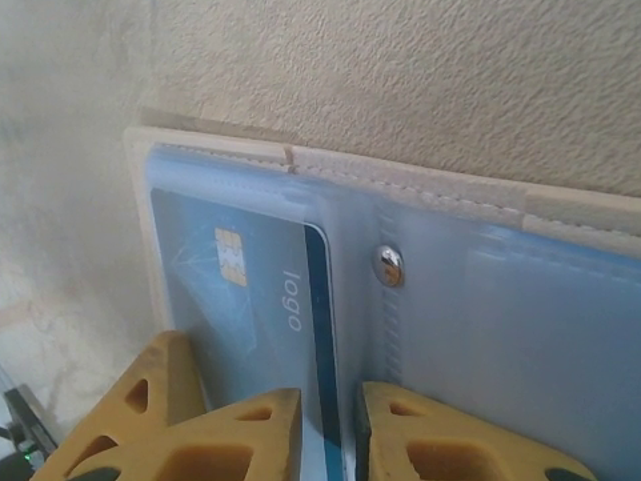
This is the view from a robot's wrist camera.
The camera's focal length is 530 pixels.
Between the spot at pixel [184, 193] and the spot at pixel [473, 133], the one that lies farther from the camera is the spot at pixel [184, 193].
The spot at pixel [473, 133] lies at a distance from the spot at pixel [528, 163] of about 8 mm.
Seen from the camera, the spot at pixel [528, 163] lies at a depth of 62 mm.
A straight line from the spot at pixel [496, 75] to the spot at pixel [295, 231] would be 40 mm long.
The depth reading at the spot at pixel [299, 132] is 91 mm.
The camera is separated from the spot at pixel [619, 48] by 51 mm.
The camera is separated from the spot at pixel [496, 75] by 62 mm.
